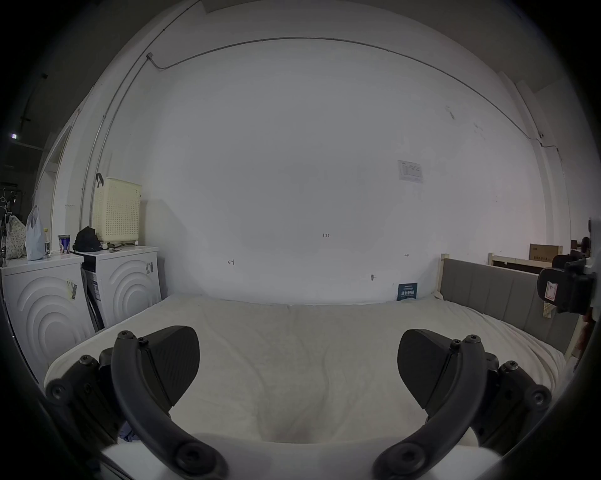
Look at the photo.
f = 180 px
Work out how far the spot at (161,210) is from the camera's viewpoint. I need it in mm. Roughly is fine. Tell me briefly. 1158 millimetres from the camera.
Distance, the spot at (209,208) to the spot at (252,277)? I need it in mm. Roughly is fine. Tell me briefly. Straight line: 578 millimetres.
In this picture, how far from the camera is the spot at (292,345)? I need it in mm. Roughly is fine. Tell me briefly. That's 636 millimetres.
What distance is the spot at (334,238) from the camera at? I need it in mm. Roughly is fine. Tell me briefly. It's roughly 1147 millimetres from the lens.
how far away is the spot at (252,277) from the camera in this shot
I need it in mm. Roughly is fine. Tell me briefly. The spot at (252,277) sits about 1158 millimetres away.
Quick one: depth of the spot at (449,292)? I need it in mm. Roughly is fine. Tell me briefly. Somewhere near 939 millimetres.
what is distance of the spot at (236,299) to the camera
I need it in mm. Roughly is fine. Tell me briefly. Approximately 1163 millimetres.
